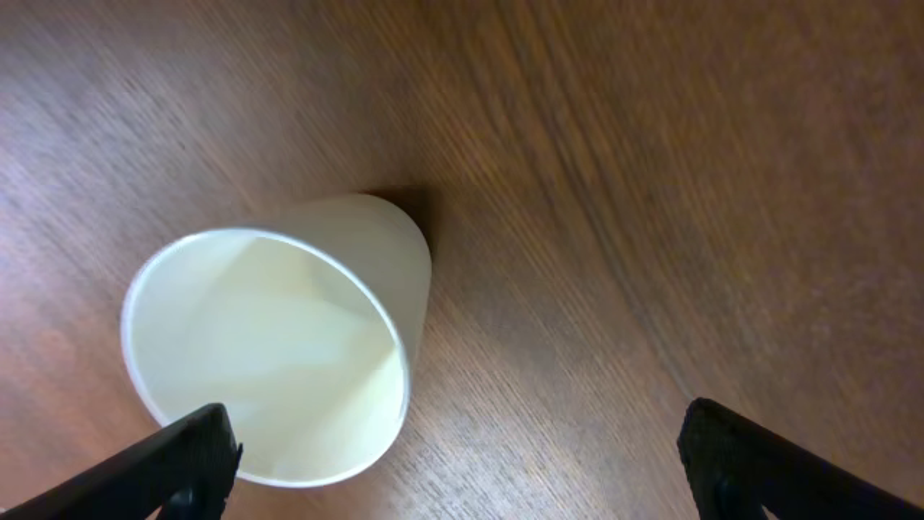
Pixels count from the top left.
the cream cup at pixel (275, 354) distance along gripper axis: 57 millimetres
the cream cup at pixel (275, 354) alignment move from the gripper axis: left: 63 millimetres, then down: 26 millimetres
